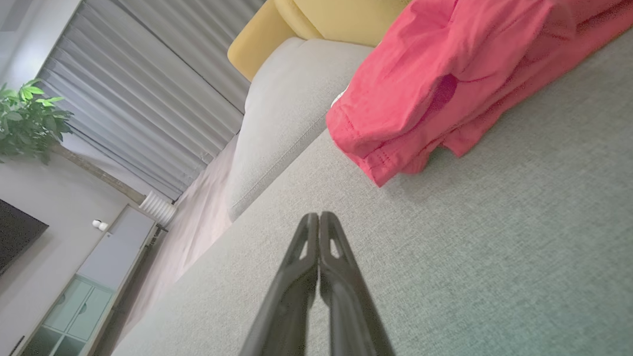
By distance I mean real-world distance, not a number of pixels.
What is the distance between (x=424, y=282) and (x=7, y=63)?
4848 millimetres

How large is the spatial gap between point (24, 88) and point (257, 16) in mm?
2417

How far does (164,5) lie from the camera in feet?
10.646

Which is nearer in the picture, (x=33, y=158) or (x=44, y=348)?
(x=44, y=348)

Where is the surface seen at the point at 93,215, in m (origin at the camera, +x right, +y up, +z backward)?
(-2.356, -0.393, -2.994)

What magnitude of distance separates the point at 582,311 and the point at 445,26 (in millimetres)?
204

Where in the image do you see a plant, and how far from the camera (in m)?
(24, 119), 2.668 m

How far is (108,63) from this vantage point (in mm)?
3385

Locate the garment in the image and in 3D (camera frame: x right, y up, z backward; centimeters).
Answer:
[457, 63], at (7.8, 6.3, -16.3)

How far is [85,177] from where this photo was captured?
326.0cm

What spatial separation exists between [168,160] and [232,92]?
4.257 feet

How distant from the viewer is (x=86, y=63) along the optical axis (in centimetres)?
334.6

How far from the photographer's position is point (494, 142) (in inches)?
7.62

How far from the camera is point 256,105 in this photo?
1239 millimetres

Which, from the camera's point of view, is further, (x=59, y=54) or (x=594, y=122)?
(x=59, y=54)

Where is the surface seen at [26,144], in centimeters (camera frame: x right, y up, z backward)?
(-280.8, 32.8, -273.2)

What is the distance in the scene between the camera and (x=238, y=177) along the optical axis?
76.4 cm

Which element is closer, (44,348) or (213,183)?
(44,348)

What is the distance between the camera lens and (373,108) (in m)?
0.228
